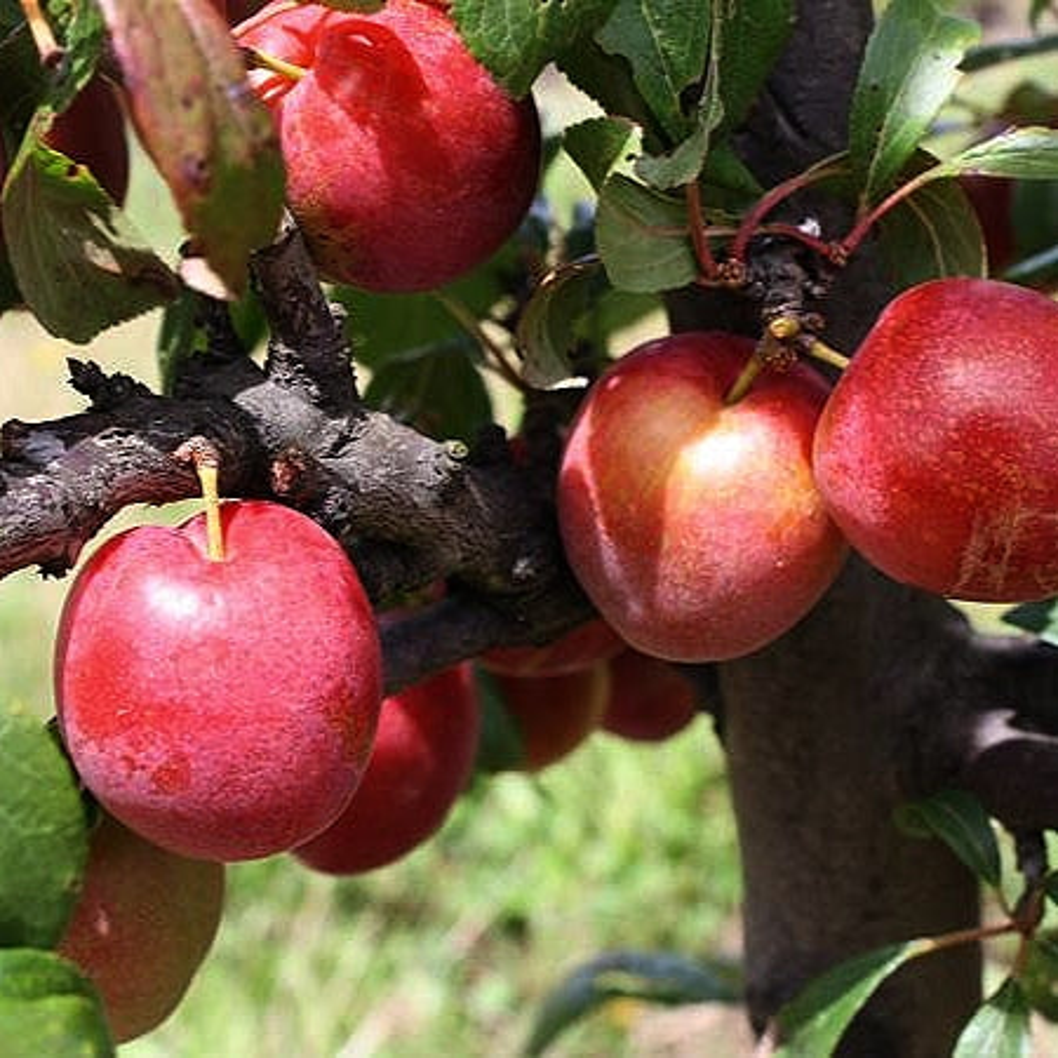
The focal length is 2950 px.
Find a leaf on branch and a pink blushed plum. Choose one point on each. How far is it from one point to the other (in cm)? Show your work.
Leaf on branch: at (556, 323), depth ≈ 52.0 cm
Pink blushed plum: at (219, 680), depth ≈ 42.4 cm
Gap in the image plane ≈ 7.6 cm
Depth gap = 52.0 − 42.4 = 9.6 cm
Total distance = √(gap in the image plane² + depth gap²) = √(7.6² + 9.6²) = 12.2 cm
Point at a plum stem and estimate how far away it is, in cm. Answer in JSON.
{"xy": [208, 487], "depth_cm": 43.2}
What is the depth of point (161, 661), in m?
0.423
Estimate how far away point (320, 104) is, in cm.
46.8
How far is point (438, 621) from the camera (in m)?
0.546
